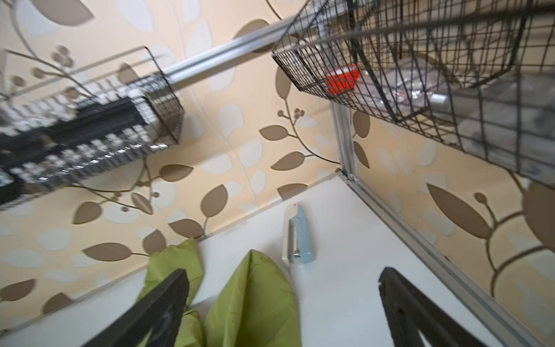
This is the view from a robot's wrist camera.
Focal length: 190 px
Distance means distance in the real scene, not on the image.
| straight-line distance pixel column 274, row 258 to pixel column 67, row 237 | 0.57 metres |
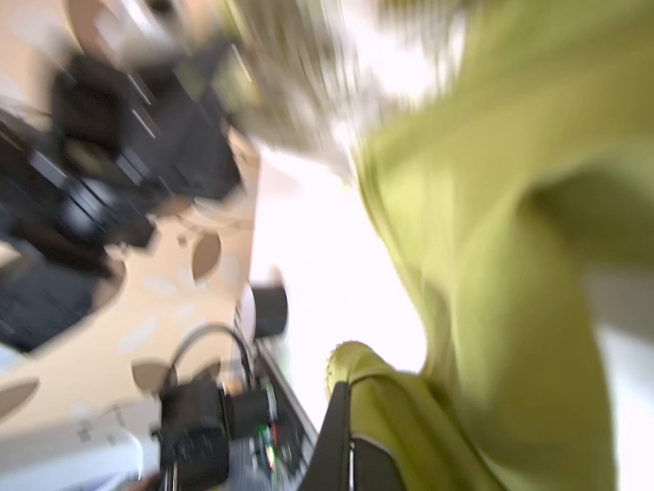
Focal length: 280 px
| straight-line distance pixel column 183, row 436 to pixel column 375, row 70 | 0.40 metres |
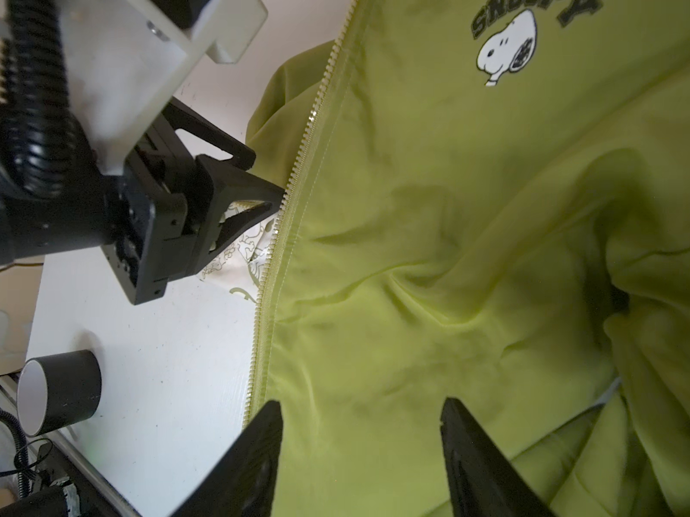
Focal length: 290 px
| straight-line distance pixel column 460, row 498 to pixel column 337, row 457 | 0.16 metres |
